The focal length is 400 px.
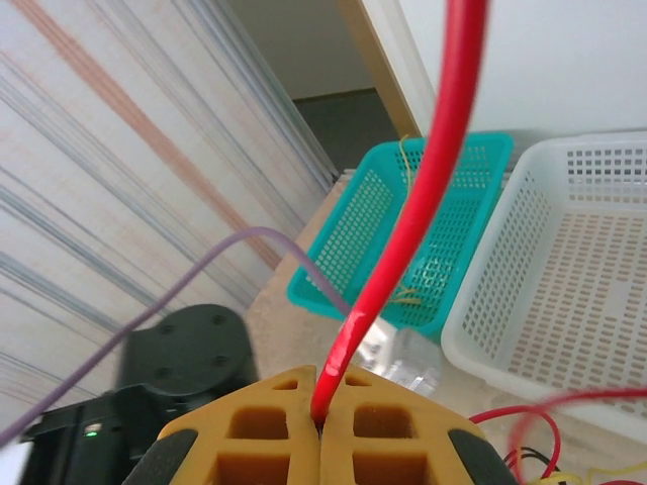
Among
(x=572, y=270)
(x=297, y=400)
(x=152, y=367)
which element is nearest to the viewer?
(x=297, y=400)

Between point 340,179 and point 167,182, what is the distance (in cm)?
40.9

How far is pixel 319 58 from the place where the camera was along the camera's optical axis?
277.4 cm

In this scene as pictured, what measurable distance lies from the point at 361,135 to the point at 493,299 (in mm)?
2105

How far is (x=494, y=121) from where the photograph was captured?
0.700 m

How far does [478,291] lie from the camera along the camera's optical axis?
0.469 meters

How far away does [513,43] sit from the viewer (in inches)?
22.40

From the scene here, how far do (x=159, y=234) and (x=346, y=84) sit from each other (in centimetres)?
243.8

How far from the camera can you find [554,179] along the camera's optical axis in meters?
0.556

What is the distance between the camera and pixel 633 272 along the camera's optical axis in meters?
0.474

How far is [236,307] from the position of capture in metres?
0.868

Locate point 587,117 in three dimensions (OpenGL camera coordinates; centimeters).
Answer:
(40.5, 18.6, -59.9)

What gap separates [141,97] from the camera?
0.669 metres

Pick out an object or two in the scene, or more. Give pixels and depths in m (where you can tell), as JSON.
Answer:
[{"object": "teal basket", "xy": [369, 227], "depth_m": 0.733}, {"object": "red cable", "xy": [430, 193]}, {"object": "white basket", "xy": [566, 254], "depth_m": 0.530}]

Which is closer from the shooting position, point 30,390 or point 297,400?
point 297,400

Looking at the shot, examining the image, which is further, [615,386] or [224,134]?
[224,134]

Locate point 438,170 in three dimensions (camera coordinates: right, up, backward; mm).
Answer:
(13, 8, -45)

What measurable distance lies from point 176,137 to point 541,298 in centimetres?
64.3
